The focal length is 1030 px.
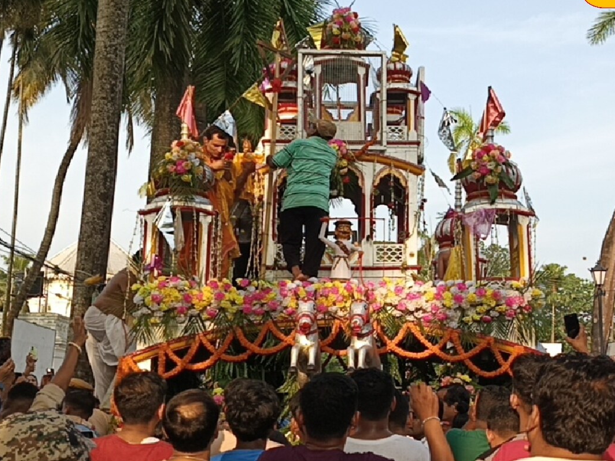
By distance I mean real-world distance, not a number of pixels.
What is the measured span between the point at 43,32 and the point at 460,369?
53.7 feet

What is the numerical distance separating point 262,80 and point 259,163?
230 cm

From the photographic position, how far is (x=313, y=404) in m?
4.10

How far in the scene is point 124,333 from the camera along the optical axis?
13679 mm

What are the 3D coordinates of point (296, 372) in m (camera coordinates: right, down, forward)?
(-0.14, 1.72, 12.49)

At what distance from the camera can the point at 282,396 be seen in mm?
13047

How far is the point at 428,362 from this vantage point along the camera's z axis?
1460 cm

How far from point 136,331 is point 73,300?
2.40 m

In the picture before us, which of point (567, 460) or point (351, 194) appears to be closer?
point (567, 460)

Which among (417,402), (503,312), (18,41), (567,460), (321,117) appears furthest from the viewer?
(18,41)

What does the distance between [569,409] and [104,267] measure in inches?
467

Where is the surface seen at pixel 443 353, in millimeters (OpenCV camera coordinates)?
(1746, 1580, 13080)

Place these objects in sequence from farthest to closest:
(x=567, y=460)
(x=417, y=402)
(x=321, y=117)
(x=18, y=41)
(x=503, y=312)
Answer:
(x=18, y=41) → (x=321, y=117) → (x=503, y=312) → (x=417, y=402) → (x=567, y=460)

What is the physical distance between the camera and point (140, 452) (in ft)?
15.2

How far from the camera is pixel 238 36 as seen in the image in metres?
20.7

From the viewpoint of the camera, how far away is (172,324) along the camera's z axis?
12993 mm

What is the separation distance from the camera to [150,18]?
1957 cm

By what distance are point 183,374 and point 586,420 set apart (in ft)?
37.2

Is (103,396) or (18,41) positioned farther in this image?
(18,41)

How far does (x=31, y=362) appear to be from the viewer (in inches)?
450

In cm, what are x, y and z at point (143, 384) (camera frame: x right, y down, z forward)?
(-74, 70, 471)

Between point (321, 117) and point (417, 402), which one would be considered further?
point (321, 117)

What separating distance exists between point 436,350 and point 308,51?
5688 millimetres
